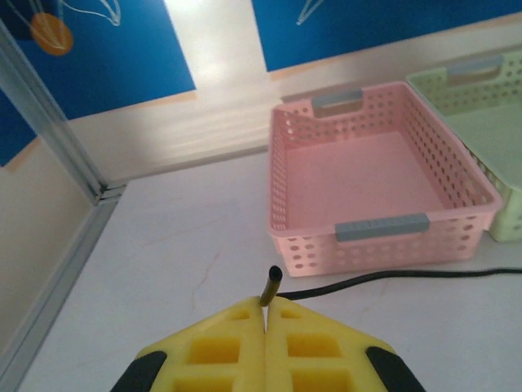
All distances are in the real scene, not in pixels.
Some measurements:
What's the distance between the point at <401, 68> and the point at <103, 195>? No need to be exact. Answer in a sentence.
The point at <401, 68> and the point at <103, 195> are 23 inches apart.
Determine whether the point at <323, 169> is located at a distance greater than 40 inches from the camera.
no
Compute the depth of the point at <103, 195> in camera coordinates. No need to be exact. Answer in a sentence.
Along the camera's viewing axis, the point at <103, 195> is 25 inches out.
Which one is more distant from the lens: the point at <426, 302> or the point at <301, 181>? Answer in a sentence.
Of the point at <426, 302> and the point at <301, 181>, the one farther from the camera is the point at <301, 181>.
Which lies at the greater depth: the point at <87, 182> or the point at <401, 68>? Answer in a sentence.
In this photo, of the point at <87, 182> and the point at <401, 68>, the more distant one is the point at <87, 182>.
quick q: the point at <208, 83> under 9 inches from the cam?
no
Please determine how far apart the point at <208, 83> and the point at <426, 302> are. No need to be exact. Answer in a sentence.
The distance separating the point at <208, 83> and the point at <426, 302> is roughly 18 inches.
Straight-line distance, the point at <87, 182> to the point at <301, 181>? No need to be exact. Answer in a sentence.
The point at <301, 181> lies at a distance from the point at <87, 182> of about 17 inches.
